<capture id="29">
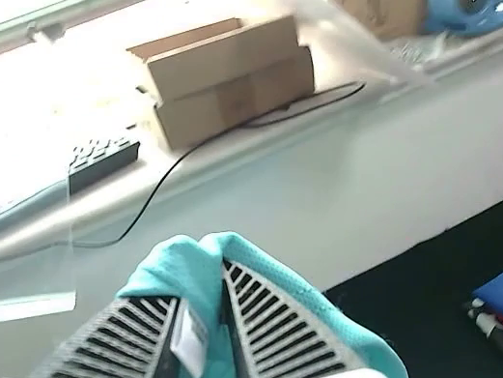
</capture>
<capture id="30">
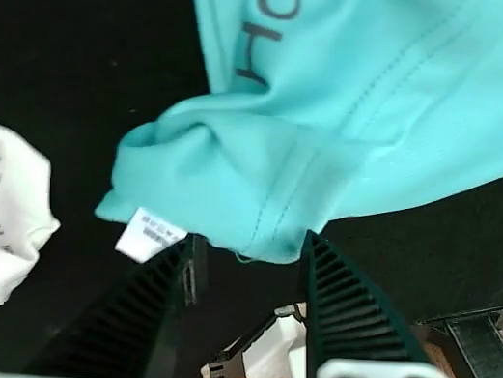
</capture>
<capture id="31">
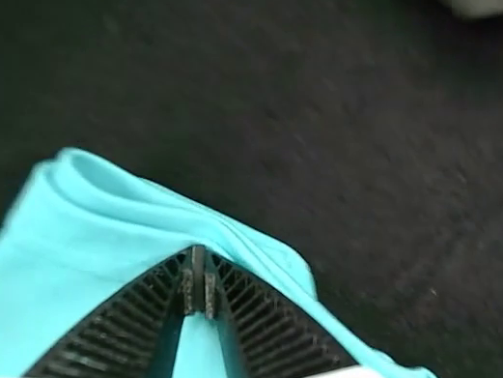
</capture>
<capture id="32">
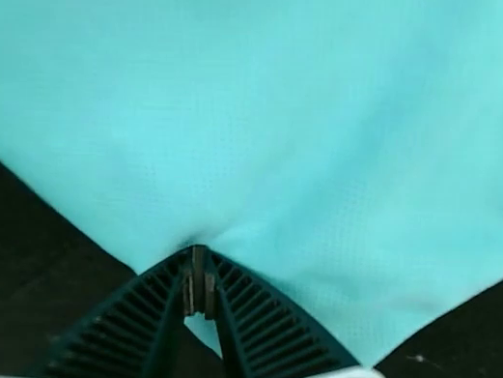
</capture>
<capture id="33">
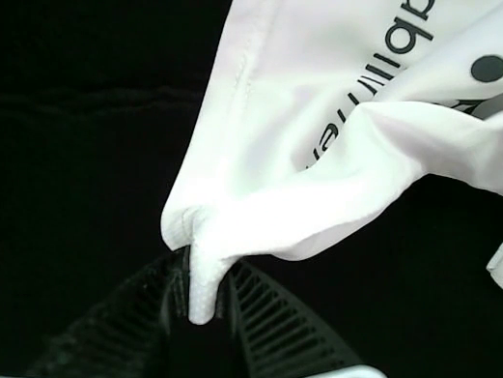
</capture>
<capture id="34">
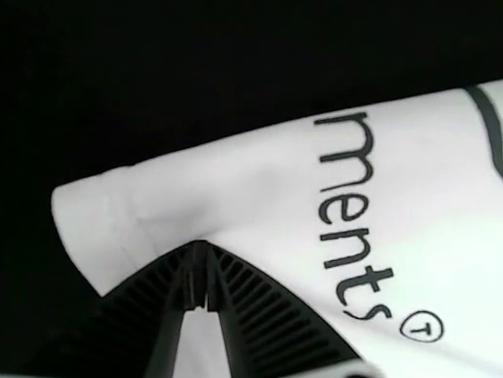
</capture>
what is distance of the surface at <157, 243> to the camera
0.138 meters
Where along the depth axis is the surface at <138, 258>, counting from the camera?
0.138 meters
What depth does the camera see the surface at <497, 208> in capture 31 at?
0.127 meters
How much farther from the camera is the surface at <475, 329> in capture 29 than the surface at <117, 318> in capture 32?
0.523 meters
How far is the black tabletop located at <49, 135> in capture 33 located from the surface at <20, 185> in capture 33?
0.028 meters
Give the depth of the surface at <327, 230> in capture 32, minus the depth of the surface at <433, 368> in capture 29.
-0.446 meters
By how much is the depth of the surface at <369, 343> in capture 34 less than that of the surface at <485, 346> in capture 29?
0.446 meters
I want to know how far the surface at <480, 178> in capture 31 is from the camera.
0.127 meters
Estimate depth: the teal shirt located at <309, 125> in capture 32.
0.124 meters
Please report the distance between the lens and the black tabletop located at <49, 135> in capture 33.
0.202 meters
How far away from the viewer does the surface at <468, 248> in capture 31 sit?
0.129 meters
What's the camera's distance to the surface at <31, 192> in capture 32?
0.139 meters
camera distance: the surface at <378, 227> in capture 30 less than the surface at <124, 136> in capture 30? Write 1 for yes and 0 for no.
0
